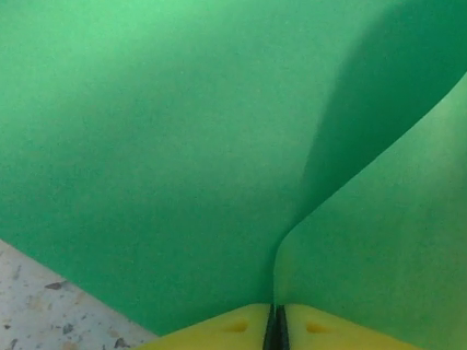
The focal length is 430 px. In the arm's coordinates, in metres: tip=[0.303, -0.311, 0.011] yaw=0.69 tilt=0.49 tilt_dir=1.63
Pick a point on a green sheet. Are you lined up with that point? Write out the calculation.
Green sheet: at (175, 96)
Spot straight below the gripper: (275, 322)
Gap right in the image ≈ -0.021 m
Gap up in the image ≈ 0.048 m
Image right, in the arm's axes = (cos(yaw), sin(yaw)) = (cos(0.69), sin(0.69)) = (0.771, 0.637)
Image up, in the arm's axes = (-sin(yaw), cos(yaw)) = (-0.637, 0.771)
Move = gap right × image right + gap up × image up = -0.021 × (0.771, 0.637) + 0.048 × (-0.637, 0.771) = (-0.047, 0.024) m
Goal = tip + move = (0.303, -0.311) + (-0.047, 0.024) = (0.256, -0.287) m
Length of the move = √((-0.047)² + 0.024²) = 0.053 m
Lined up (within 0.02 m)? 0.053 ≥ 0.02, so no
